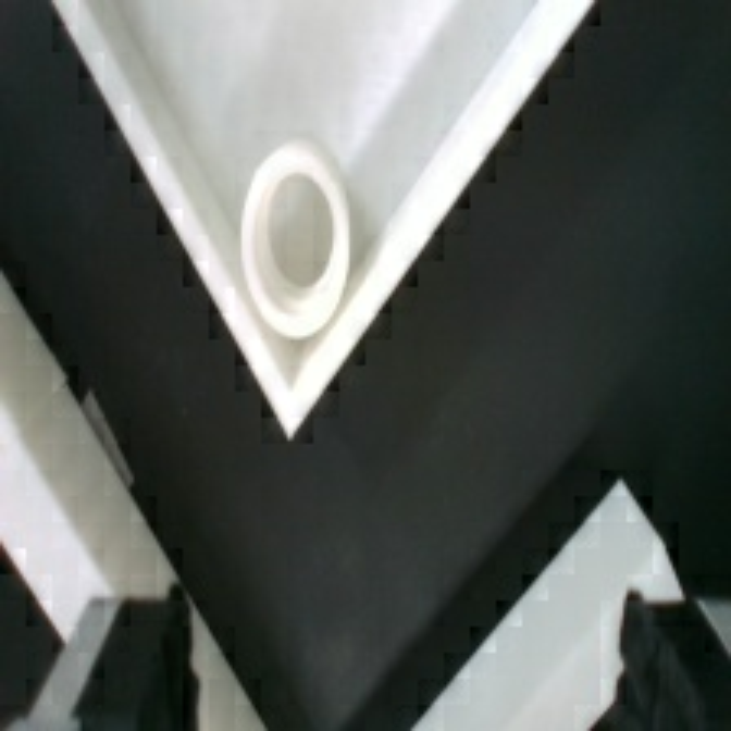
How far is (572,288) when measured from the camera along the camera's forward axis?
19.0cm

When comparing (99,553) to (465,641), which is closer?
(99,553)

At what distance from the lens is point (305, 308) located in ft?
0.562

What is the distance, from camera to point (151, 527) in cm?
19.7

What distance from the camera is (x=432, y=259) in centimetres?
18.6

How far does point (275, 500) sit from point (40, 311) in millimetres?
91

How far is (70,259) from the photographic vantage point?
0.594ft

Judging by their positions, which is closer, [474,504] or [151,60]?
[151,60]

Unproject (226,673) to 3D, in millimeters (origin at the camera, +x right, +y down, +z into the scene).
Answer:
(-56, 69, 202)

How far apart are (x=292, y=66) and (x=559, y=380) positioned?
0.117 m

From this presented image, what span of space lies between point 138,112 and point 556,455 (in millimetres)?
160

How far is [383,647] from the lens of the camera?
0.211 metres

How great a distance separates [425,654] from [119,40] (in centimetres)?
16.7

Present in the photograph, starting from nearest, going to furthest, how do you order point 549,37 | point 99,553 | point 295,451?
point 549,37 → point 99,553 → point 295,451

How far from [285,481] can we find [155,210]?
72 millimetres

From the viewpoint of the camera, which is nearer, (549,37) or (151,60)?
(549,37)

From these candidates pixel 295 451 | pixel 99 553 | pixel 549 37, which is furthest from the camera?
pixel 295 451

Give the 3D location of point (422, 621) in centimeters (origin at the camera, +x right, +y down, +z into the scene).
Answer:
(2.1, 6.0, 21.0)

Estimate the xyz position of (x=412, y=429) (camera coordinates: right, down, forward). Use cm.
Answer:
(1.6, 1.5, 19.6)

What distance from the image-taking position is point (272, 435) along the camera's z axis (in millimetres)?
194

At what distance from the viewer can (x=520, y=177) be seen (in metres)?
0.182

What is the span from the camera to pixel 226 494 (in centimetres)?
19.7

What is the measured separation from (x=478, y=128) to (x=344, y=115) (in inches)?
1.89
